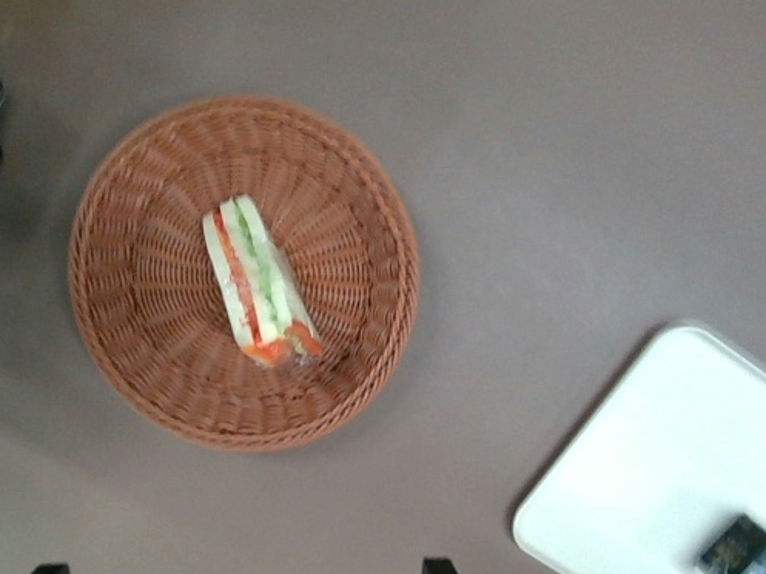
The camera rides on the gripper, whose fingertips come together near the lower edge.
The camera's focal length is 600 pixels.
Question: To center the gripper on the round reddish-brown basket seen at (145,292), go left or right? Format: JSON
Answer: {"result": "left"}

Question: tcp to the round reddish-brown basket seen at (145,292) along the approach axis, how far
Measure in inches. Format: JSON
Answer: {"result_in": 16}

